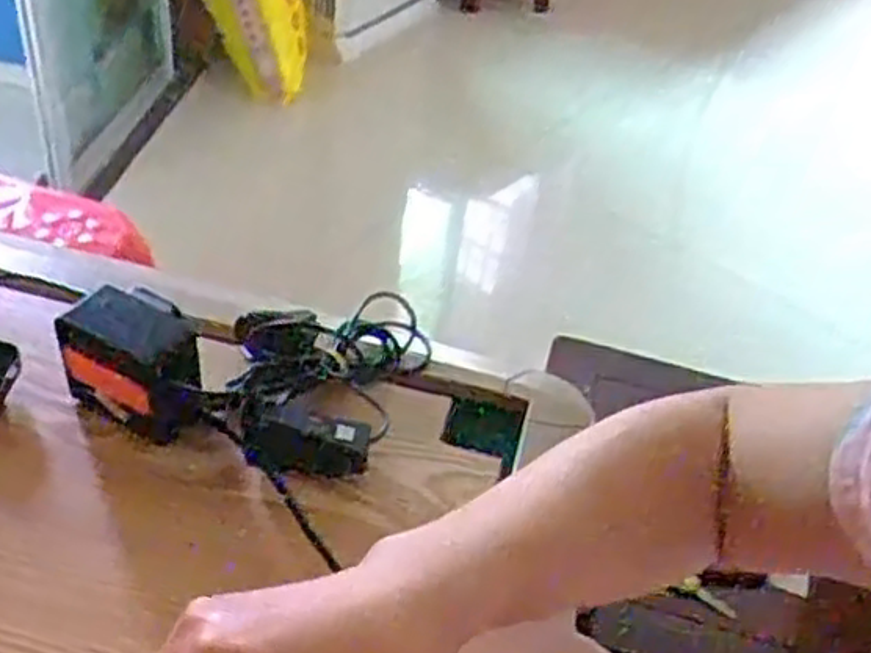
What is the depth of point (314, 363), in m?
0.641
